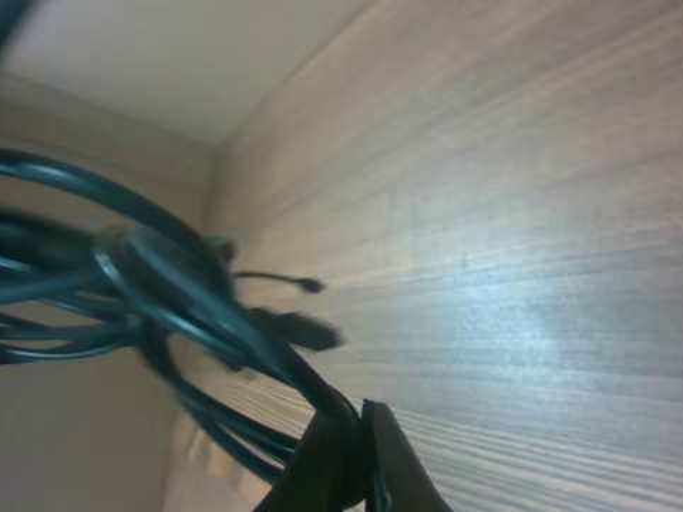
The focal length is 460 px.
Query: If you measured straight from the spot at pixel <231, 401> to the spot at pixel <649, 100> with a ruler, what would you get (millimetres)? Tell me briefly.
Result: Around 659 mm.
Query: Please compare the spot at pixel <676, 279> and the spot at pixel <460, 192> and say which is nearer to the camera. Tell me briefly.
Result: The spot at pixel <676, 279>, by the look of it.
Query: Depth estimate for the spot at pixel <231, 401>, please. [millimetres] Answer in a sentence.
Result: Its depth is about 724 mm.
Query: Farther one, the spot at pixel <649, 100> or the spot at pixel <53, 196>? Answer in a sentence.
Result: The spot at pixel <53, 196> is the farther one.
